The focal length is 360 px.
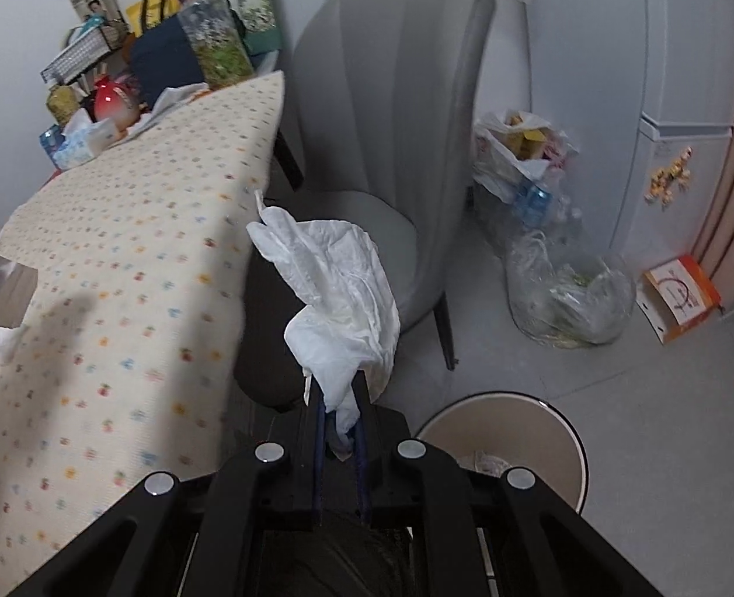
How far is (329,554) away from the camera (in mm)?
247

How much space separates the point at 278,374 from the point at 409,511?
0.464 m

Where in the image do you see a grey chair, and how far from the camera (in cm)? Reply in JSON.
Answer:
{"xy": [390, 123], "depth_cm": 58.3}

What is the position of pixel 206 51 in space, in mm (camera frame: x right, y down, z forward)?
(-260, -419, 454)

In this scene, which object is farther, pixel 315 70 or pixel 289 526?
pixel 315 70

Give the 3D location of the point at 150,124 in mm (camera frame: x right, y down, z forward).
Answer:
(-372, -306, 491)

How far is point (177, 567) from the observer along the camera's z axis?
4.8 cm

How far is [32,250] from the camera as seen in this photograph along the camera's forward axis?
316mm

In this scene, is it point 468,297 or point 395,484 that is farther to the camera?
point 468,297

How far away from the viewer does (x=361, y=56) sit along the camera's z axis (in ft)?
1.781

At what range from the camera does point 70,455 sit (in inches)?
5.11

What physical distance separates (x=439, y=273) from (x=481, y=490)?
1.543ft

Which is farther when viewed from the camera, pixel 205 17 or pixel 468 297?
pixel 468 297

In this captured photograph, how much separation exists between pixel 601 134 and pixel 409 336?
0.772 metres

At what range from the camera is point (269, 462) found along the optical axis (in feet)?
0.240

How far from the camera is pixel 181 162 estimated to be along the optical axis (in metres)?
0.331

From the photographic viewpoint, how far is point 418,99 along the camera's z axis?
1.536 feet

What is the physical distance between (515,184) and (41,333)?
101.9cm
